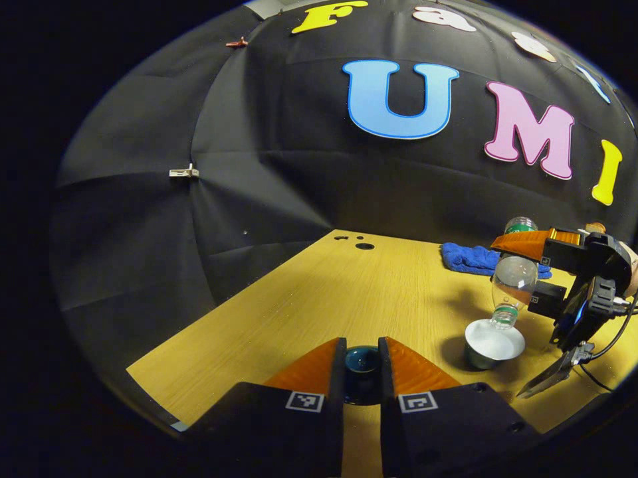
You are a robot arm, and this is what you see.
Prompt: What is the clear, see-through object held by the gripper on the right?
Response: A clear bottle

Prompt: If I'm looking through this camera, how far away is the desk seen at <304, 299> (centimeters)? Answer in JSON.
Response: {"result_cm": 33.5}

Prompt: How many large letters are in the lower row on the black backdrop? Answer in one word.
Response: Three

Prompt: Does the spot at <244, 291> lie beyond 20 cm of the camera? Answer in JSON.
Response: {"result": true}

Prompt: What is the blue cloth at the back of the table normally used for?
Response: It is normally used for wiping or drying things.

